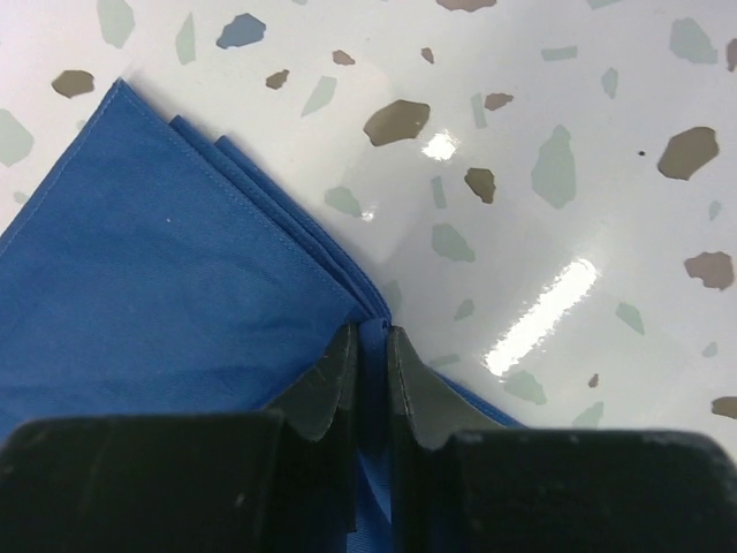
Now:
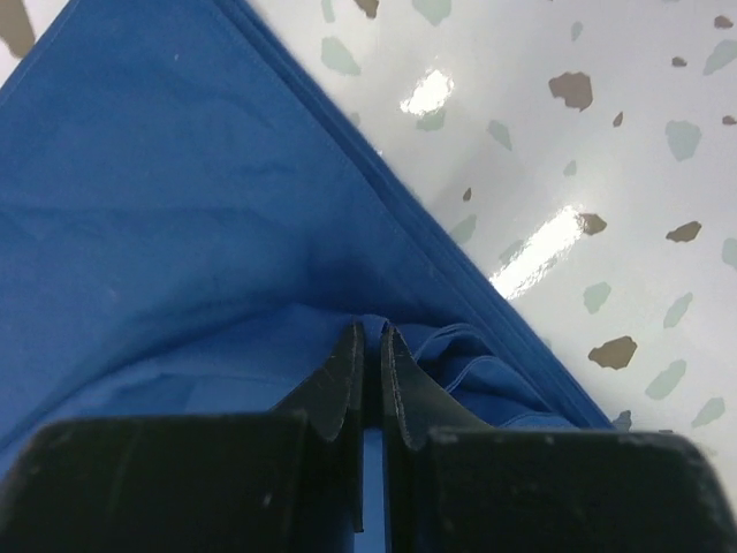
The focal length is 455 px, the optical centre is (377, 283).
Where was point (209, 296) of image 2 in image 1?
hidden
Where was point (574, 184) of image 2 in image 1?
[714, 366]
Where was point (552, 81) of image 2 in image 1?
[688, 261]
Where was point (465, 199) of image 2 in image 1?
[592, 386]
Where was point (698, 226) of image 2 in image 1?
out of view
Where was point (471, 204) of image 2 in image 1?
[598, 390]
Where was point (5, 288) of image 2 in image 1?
hidden
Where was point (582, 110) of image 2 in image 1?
[722, 289]
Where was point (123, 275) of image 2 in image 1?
hidden
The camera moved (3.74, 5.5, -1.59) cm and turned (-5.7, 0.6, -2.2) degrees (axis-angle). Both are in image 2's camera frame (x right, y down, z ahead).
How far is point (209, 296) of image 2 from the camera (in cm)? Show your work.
Same point in image 1: hidden, so can't triangulate
Depth ≈ 18.8 cm
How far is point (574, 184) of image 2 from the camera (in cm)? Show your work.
Same point in image 1: (714, 366)
Lens distortion: small
Corrected for the turn = (714, 366) rotated by (5.7, -0.6, 2.2) degrees = (699, 332)
Shift in y = 332 - 184 = 148 px
Pixels from centre = 332 - 283 = 49 px
Depth = (focal length · move down - pixels from centre · move ahead) / shift = (455 · 5.5 - 49 · (-1.59)) / 148 = (2502.5 - (-77.91)) / 148 = 2580.41 / 148 = 17.4 cm
